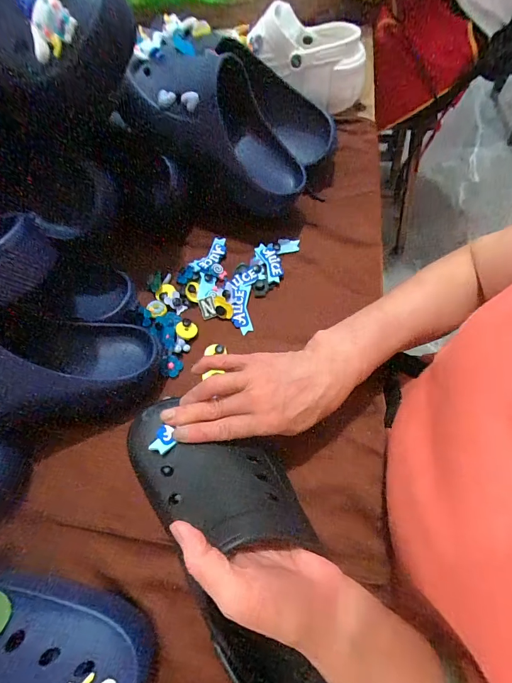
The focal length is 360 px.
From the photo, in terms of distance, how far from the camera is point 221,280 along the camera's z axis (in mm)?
444

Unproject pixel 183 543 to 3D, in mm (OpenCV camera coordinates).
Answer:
(-44, 124, 222)

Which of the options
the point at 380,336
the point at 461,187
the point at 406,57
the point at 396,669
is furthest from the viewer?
the point at 461,187

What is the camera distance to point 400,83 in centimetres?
69.7

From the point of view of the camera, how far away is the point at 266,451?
346 mm

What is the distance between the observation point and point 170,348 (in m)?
0.398

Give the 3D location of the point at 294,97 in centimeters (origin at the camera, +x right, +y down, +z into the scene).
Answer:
(4.7, -29.5, 43.4)

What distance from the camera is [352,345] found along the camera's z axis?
0.311 m

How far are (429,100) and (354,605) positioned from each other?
0.948m

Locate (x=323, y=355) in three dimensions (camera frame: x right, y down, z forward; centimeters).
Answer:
(5.7, 1.1, 30.5)

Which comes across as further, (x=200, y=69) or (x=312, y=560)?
(x=200, y=69)

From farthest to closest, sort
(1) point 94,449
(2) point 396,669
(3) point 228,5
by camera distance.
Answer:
(3) point 228,5 → (1) point 94,449 → (2) point 396,669

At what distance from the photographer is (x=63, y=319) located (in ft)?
1.181

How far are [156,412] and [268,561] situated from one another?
15.2 centimetres

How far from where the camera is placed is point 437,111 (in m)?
0.841

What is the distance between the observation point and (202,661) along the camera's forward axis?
292mm

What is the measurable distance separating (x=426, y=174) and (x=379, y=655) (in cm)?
135.4

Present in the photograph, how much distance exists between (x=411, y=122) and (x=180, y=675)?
104.6cm

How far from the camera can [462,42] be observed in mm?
683

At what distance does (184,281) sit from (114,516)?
0.263 meters

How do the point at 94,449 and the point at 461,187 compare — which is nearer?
the point at 94,449

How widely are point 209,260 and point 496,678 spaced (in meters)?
0.423

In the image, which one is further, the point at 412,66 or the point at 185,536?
the point at 412,66
